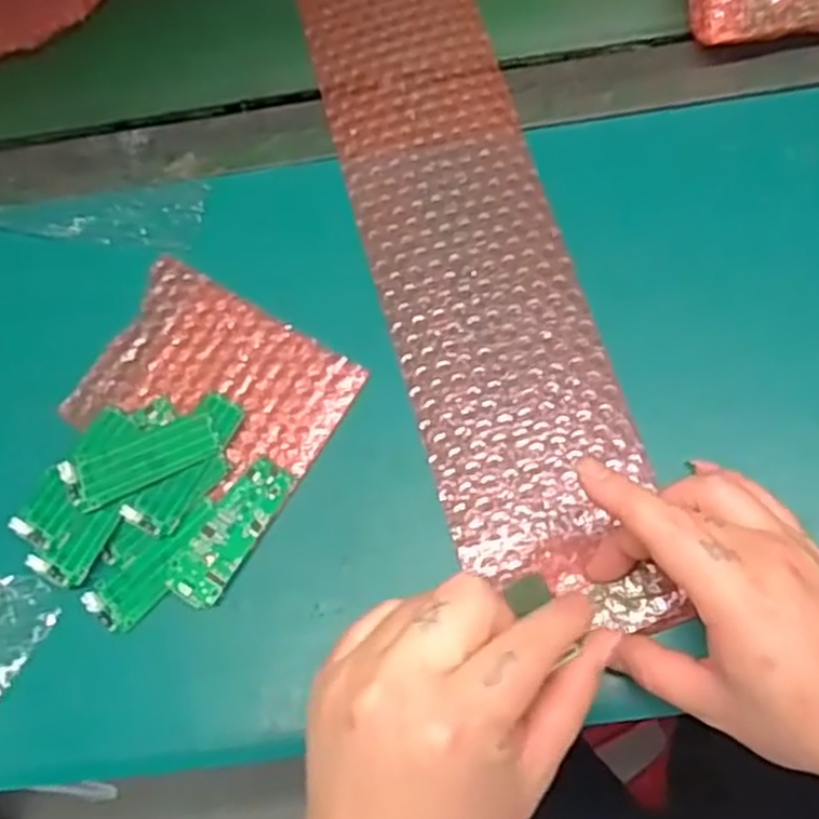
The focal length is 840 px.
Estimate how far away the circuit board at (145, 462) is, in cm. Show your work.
Edge pixels: (72, 483), (215, 438)
Actual span ≈ 7.2 cm
Span in the image = sqrt((215 - 72)^2 + (483 - 438)^2) = 150 px
Distance = focal length * actual span / span in the image = 840 * 7.2 / 150 = 40.3 cm
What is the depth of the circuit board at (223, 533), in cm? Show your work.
Edge pixels: (274, 463), (182, 601)
Actual span ≈ 7.9 cm
Span in the image = sqrt((274 - 182)^2 + (601 - 463)^2) = 166 px
Distance = focal length * actual span / span in the image = 840 * 7.9 / 166 = 40.0 cm
